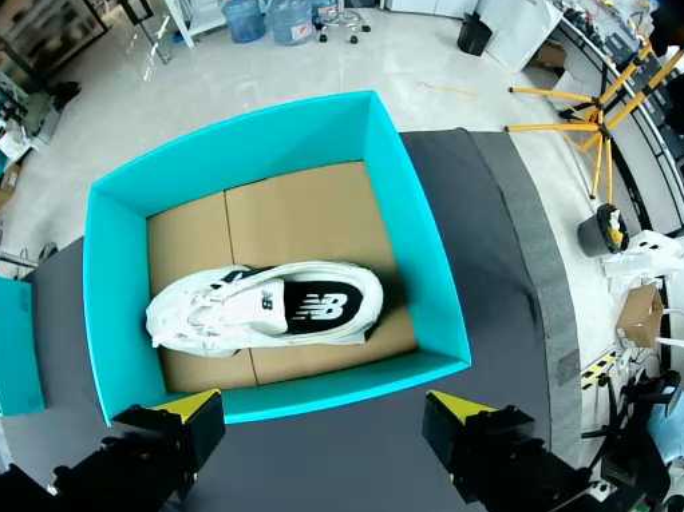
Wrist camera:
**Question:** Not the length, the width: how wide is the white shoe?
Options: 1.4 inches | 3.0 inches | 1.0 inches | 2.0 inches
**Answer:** 3.0 inches

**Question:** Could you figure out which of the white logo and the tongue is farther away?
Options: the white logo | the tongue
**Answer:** the white logo

